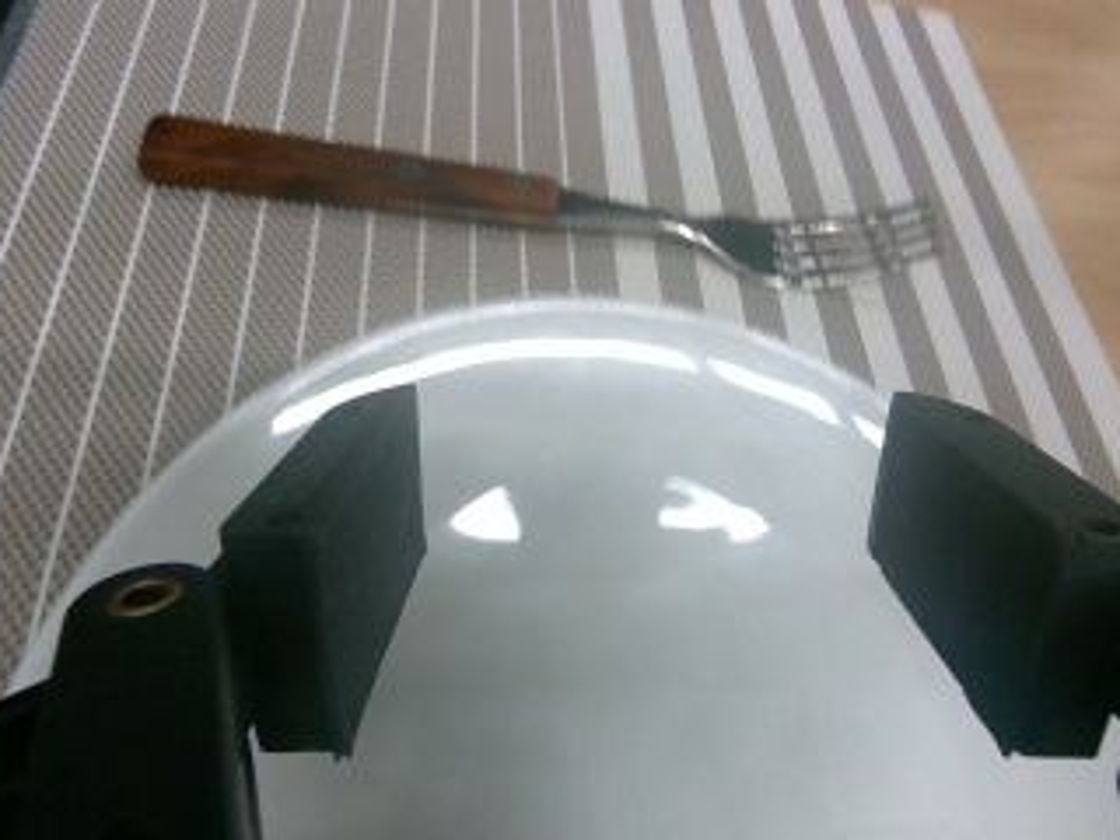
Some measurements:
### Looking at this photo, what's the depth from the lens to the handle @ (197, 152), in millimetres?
184 mm

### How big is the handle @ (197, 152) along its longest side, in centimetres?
10.2 cm

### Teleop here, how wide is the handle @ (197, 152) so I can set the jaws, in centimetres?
1.5 cm

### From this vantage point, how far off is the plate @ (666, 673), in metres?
0.151 m

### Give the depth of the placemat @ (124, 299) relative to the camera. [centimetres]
17.0 cm

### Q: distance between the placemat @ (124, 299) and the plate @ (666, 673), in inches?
5.7 in

